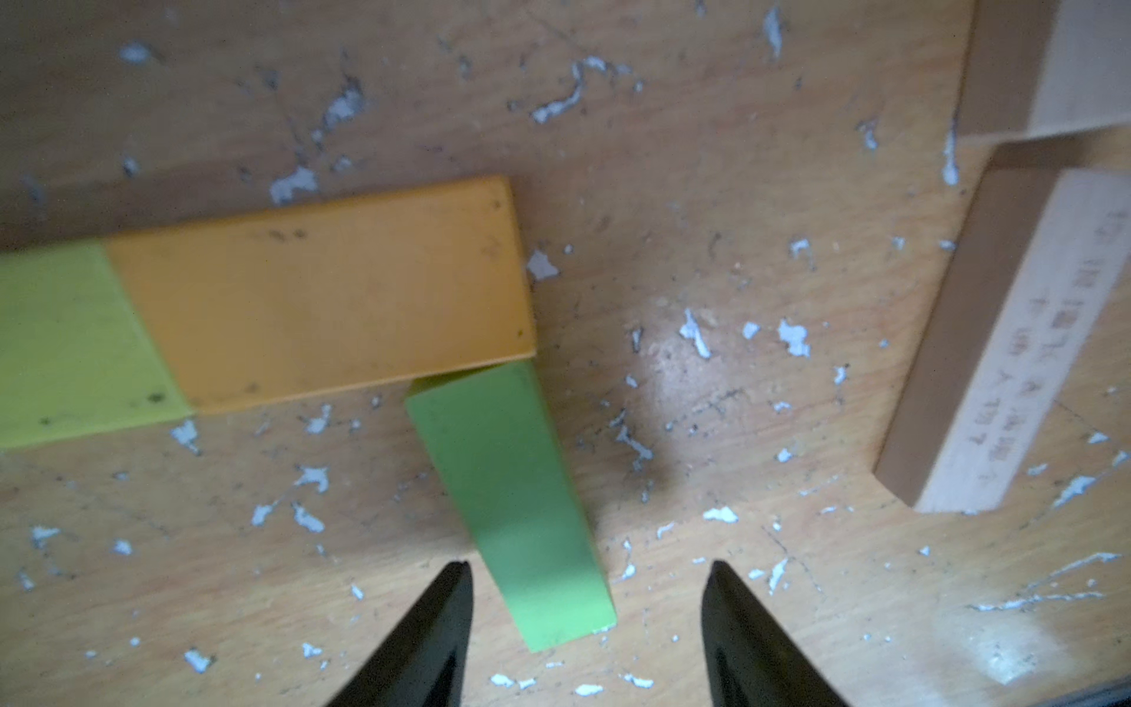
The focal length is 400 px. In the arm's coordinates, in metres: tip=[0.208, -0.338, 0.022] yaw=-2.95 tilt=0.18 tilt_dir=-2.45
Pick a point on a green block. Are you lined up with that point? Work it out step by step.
Green block: pixel (515, 501)
Spot straight below the gripper: (579, 581)
Error right in the picture ≈ -0.013 m
Error up in the picture ≈ 0.025 m
Picture right, in the arm's axes = (cos(yaw), sin(yaw)) = (cos(-2.95), sin(-2.95)) = (-0.982, -0.190)
Picture up, in the arm's axes = (-sin(yaw), cos(yaw)) = (0.190, -0.982)
Move = error right * picture right + error up * picture up = -0.013 * (-0.982, -0.190) + 0.025 * (0.190, -0.982) = (0.018, -0.022) m
Goal = tip + move = (0.208, -0.338) + (0.018, -0.022) = (0.226, -0.360) m
Distance to move = sqrt(0.018^2 + (-0.022)^2) = 0.028 m
Lined up (within 0.02 m)? 0.028 >= 0.02, so no
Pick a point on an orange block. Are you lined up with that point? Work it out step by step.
Orange block: pixel (324, 293)
Spot straight below the gripper: (579, 581)
Error right in the picture ≈ -0.042 m
Error up in the picture ≈ 0.067 m
Picture right, in the arm's axes = (cos(yaw), sin(yaw)) = (cos(-2.95), sin(-2.95)) = (-0.982, -0.190)
Picture up, in the arm's axes = (-sin(yaw), cos(yaw)) = (0.190, -0.982)
Move = error right * picture right + error up * picture up = -0.042 * (-0.982, -0.190) + 0.067 * (0.190, -0.982) = (0.054, -0.058) m
Goal = tip + move = (0.208, -0.338) + (0.054, -0.058) = (0.262, -0.396) m
Distance to move = sqrt(0.054^2 + (-0.058)^2) = 0.079 m
Lined up (within 0.02 m)? 0.079 >= 0.02, so no
